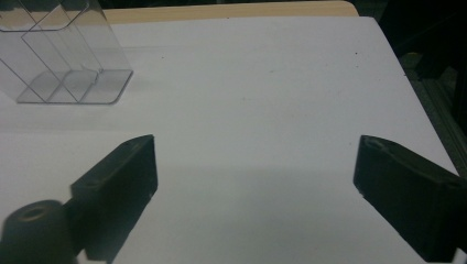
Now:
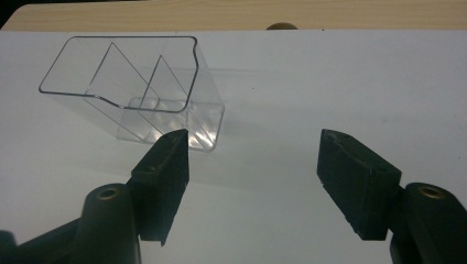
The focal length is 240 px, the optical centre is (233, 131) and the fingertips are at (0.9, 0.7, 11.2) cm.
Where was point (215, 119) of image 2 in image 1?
[121, 80]
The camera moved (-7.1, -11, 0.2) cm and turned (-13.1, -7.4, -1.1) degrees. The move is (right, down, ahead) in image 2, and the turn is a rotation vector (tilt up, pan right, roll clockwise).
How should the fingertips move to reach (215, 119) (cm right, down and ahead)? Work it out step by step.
In image 1: (121, 80)
Lens distortion: small
Corrected for the turn = (121, 80) rotated by (13.1, 7.4, 1.1) degrees = (151, 21)
Parallax in y = 21 - 119 = -98 px
Pixels from centre = 21 - 131 = -110 px
Depth = (focal length × move down - pixels from centre × move ahead) / parallax = (240 × (-11) - (-110) × 0.2) / (-98) = (-2640 - (-22)) / (-98) = -2618 / (-98) = 26.7 cm
Right of the camera = (x - centre x) × depth / focal length = (215 - 233) × 26.7 / 240 = -2.0 cm
Down from the camera = (y - centre y) × depth / focal length = (119 - 131) × 26.7 / 240 = -1.3 cm
From the fingertips = (right, down, depth) - fingertips = (-2.0, -1.3, 26.7) - (0.9, 0.7, 11.2) = (-2.9, -2.0, 15.5) cm
Is that point where the fingertips would close? no
